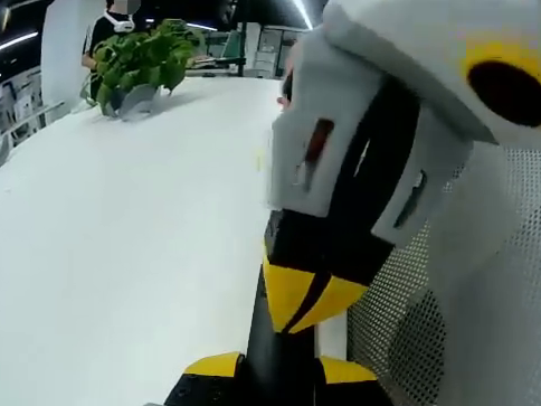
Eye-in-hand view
How far is the remote control at column 280, row 365 from me, looking through this camera (centimetres)? Number only. 9.3
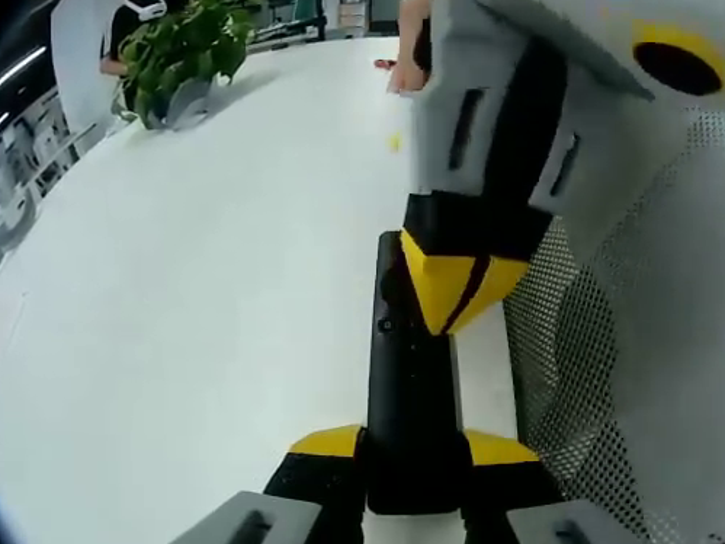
How far is the long black remote at column 407, row 376 from me, looking through this camera (centimetres)? Number only. 12.0
